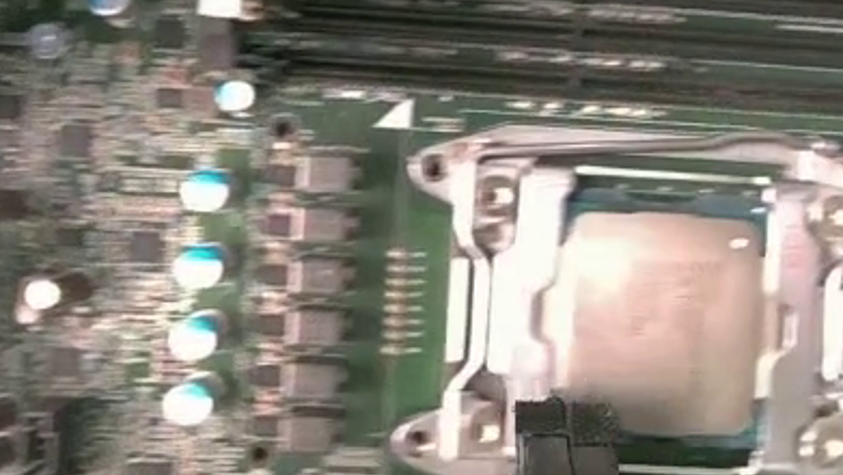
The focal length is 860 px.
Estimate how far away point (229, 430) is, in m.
0.18
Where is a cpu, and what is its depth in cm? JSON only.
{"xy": [656, 320], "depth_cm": 17.2}
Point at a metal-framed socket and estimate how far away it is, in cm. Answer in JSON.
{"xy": [473, 299], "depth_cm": 17.5}
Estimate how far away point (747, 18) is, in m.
0.18
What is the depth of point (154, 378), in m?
0.18
